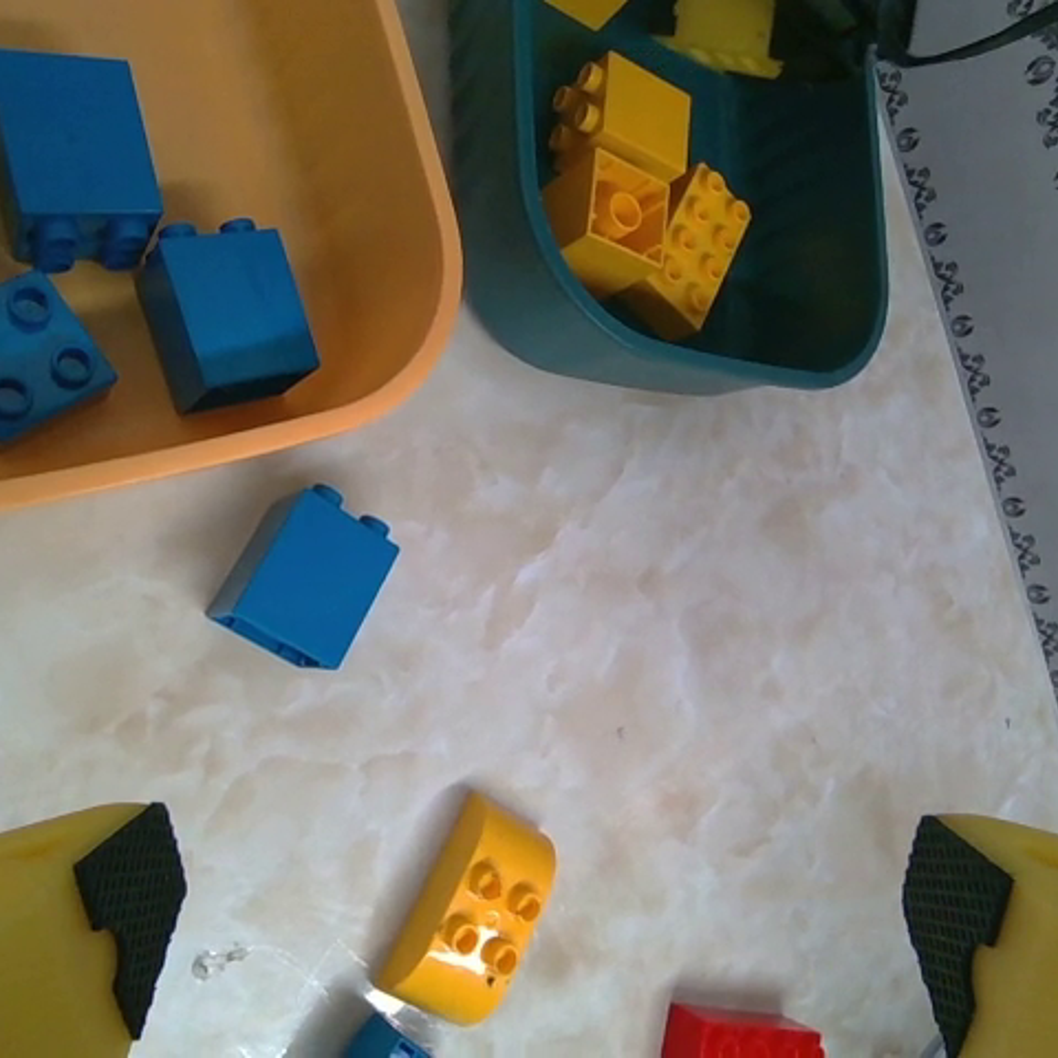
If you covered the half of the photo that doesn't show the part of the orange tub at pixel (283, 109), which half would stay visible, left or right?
Left

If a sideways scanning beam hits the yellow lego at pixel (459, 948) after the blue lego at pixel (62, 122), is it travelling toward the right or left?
Right

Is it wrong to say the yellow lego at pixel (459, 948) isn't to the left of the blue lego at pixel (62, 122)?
No

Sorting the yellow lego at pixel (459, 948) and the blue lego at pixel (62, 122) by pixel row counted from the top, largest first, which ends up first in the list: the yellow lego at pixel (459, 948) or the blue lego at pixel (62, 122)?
The yellow lego

